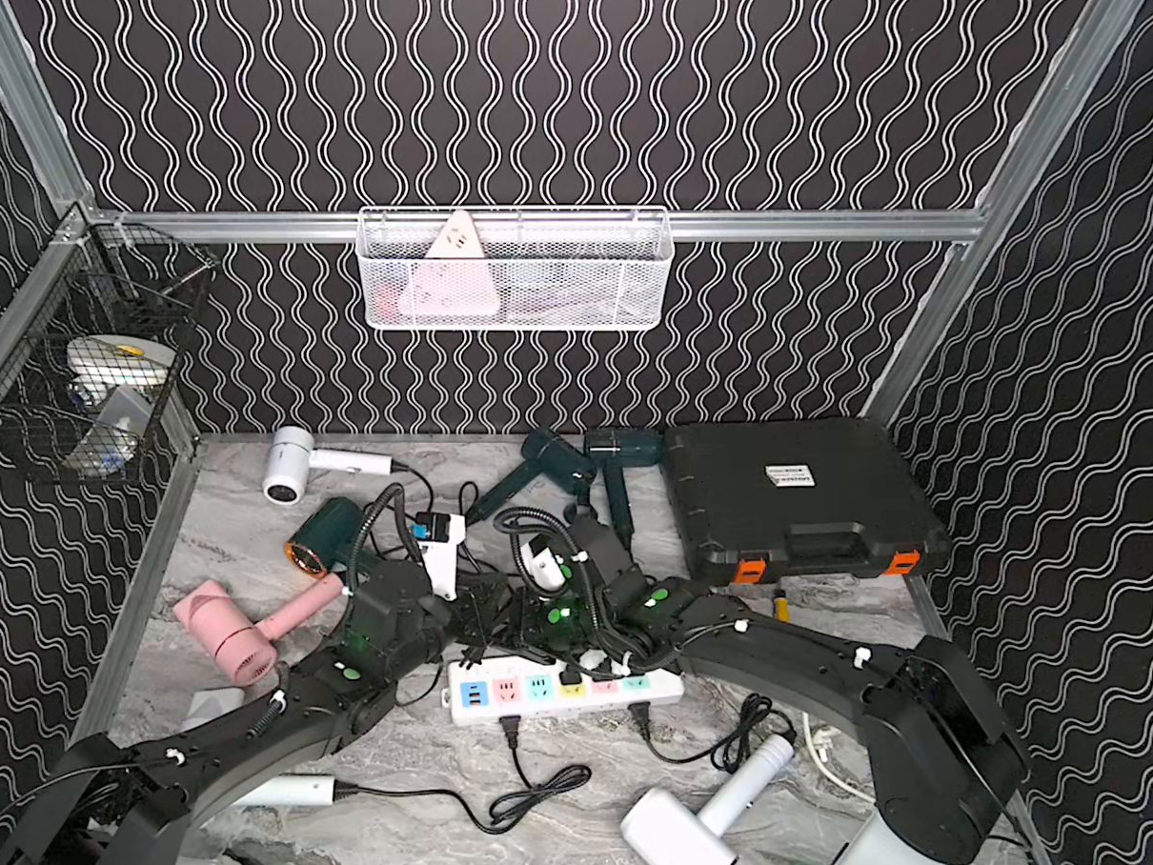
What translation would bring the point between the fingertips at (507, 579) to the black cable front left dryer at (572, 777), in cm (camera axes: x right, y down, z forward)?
7.8, 23.8, 1.8
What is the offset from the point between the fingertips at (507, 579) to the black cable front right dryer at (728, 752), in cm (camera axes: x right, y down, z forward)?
27.4, 21.7, 4.6
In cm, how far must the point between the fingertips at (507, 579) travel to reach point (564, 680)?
18.0
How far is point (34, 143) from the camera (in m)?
0.849
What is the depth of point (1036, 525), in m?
0.859
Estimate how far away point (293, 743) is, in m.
0.561
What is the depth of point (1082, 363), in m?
0.796
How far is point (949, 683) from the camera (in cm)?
48.0
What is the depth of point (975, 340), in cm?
99.1
